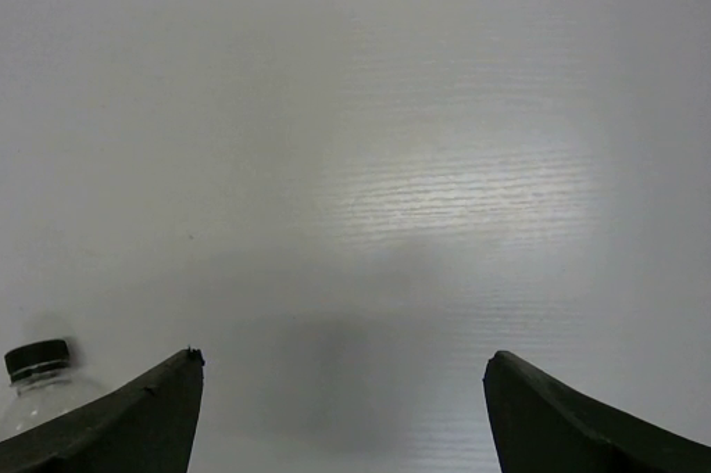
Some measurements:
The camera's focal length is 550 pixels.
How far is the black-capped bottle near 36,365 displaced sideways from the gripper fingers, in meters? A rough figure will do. 0.17 m left
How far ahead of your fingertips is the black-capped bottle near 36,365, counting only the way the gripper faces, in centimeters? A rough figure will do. 8 cm
